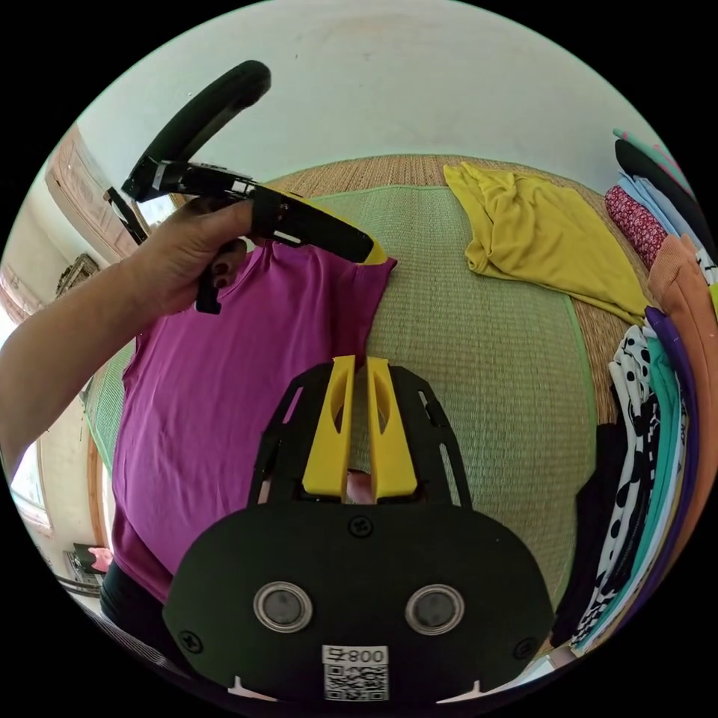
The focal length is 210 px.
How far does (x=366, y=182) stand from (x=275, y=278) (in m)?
0.32

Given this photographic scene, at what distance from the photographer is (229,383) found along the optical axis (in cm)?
21.9

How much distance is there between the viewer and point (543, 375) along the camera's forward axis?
0.15 meters

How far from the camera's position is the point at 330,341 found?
7.89 inches

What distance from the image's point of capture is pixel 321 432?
7.5cm

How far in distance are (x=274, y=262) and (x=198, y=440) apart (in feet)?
0.87

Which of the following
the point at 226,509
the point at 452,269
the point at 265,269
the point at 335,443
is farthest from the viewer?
the point at 265,269

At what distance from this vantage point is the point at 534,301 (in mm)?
174

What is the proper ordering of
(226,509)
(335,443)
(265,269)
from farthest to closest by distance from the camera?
(265,269), (226,509), (335,443)

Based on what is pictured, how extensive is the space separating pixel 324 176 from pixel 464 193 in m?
0.37

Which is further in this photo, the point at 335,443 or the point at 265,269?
the point at 265,269

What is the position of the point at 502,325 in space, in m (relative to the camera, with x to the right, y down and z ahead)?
(0.139, -0.038, 0.175)

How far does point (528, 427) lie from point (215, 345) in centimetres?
37.0

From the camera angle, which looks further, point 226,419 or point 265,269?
point 265,269

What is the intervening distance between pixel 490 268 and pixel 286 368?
24.4cm

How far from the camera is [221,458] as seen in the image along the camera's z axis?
18.2 centimetres

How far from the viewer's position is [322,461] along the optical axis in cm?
6.6

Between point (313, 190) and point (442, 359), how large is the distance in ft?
1.63

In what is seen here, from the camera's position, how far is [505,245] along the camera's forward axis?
0.17m

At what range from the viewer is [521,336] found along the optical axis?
0.17m

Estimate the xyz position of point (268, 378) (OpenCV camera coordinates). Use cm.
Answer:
(-9.7, 1.4, 20.6)

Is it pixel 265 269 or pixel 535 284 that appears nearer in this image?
pixel 535 284

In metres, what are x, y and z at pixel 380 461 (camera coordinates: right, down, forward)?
(0.007, 0.033, 0.067)
